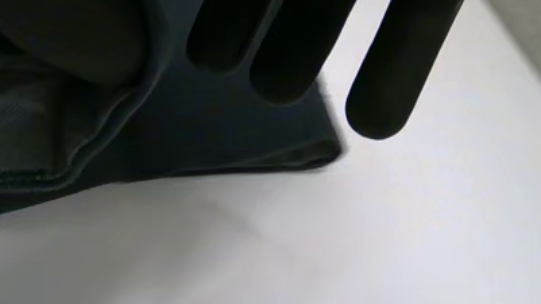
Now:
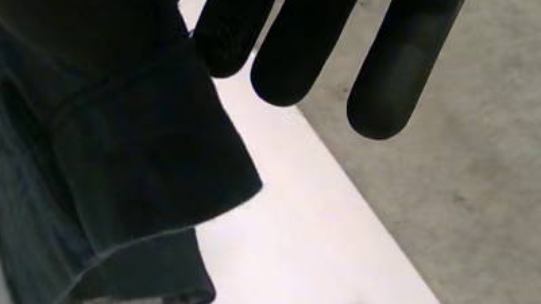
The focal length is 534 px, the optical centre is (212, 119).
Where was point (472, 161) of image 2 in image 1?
out of view
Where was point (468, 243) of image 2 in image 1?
out of view
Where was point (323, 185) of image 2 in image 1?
out of view
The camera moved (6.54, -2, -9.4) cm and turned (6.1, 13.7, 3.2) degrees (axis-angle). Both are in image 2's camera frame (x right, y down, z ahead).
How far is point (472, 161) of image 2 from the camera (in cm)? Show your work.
In image 1: out of view, so can't triangulate
Depth: about 67.1 cm
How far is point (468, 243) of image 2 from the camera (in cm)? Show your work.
In image 1: out of view, so can't triangulate
Depth: about 69.2 cm
